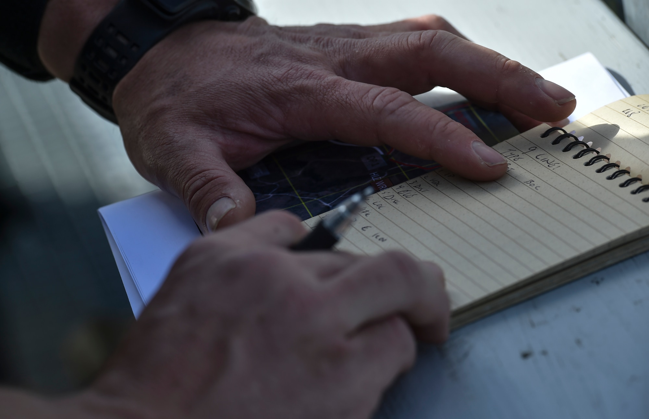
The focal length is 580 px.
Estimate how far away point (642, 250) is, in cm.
25.1
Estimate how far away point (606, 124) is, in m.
0.292
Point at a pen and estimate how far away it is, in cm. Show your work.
Pixel: (333, 224)
Edge pixels: (298, 250), (372, 187)
Size in the image = √((372 - 298)² + (250 - 187)²) = 97 px
Actual size ≈ 3.6 cm
Distance = focal length · actual size / size in the image = 580 · 3.6 / 97 = 21.5 cm
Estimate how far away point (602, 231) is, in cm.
24.3
